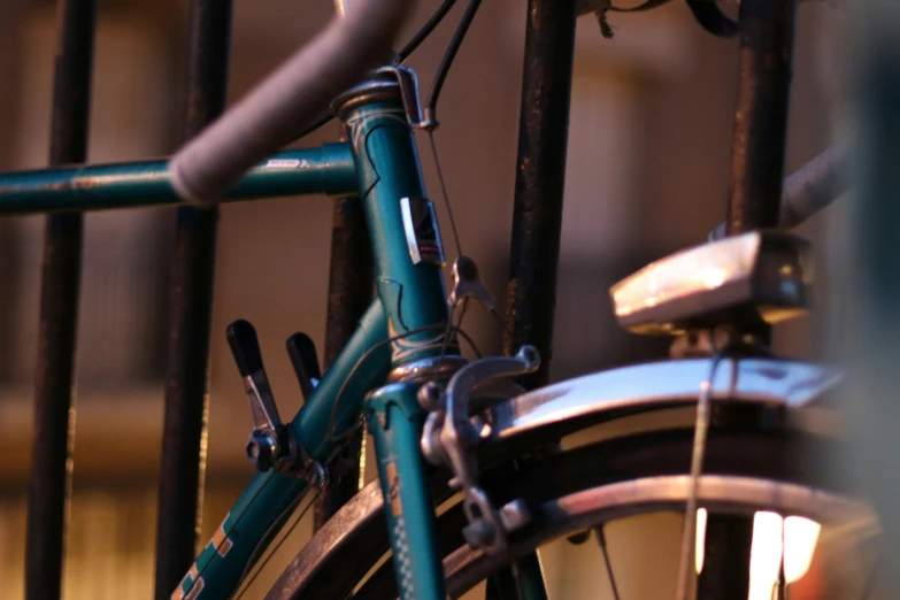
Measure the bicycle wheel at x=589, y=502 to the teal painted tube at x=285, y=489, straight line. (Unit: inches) 9.3
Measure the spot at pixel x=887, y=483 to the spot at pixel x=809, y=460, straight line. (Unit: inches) 3.4
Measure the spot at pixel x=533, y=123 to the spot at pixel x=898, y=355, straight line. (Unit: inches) 15.8
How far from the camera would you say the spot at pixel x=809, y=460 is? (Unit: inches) 29.6
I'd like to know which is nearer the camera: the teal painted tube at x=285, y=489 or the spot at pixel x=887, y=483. spot at pixel x=887, y=483
